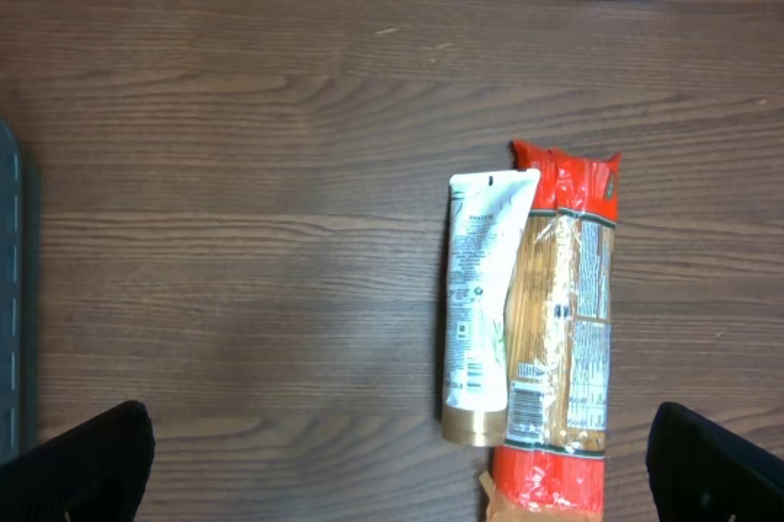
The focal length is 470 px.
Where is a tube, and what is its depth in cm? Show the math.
Location: (492, 195)
Edges: (485, 446), (494, 172)
Size in the image = √((494 - 485)² + (446 - 172)²) = 274 px
Actual size ≈ 20.8 cm
Depth = focal length × actual size / size in the image = 470 × 20.8 / 274 = 35.7 cm
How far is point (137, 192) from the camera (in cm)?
38.1
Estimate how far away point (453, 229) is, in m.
0.38
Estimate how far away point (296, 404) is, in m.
0.37
